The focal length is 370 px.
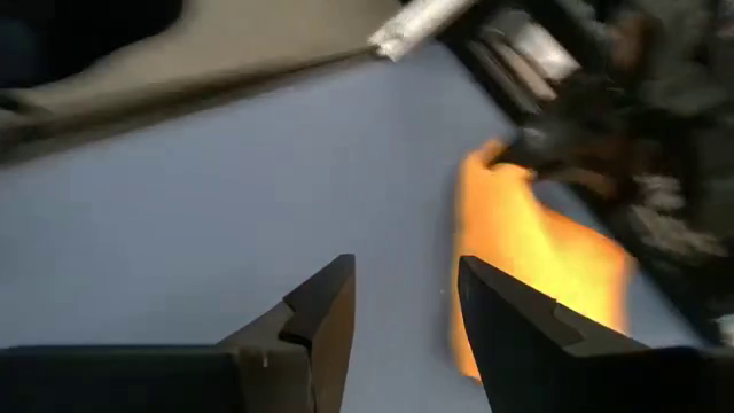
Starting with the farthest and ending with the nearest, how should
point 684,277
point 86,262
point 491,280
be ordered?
point 684,277, point 86,262, point 491,280

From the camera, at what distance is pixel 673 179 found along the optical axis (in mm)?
205

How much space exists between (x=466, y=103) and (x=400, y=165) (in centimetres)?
11.0

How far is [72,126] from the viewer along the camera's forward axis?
141mm

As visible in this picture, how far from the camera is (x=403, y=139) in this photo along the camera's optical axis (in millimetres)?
257

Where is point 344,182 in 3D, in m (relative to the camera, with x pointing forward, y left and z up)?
(0.212, 0.012, 0.014)

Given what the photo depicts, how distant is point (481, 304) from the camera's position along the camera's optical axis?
0.279 feet

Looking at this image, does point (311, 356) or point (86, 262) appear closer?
point (311, 356)

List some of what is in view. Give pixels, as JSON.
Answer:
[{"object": "towel", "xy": [522, 258]}]

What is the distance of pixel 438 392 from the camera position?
0.575 feet

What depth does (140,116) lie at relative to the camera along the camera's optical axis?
15.9 cm

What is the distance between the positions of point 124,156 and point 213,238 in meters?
0.048

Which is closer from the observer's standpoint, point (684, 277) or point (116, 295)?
point (116, 295)

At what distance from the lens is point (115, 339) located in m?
0.116

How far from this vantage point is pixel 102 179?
0.138 m

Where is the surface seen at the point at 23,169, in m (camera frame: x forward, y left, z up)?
(0.124, 0.116, 0.013)

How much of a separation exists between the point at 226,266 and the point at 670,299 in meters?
0.415

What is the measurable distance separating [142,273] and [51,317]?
0.027 m
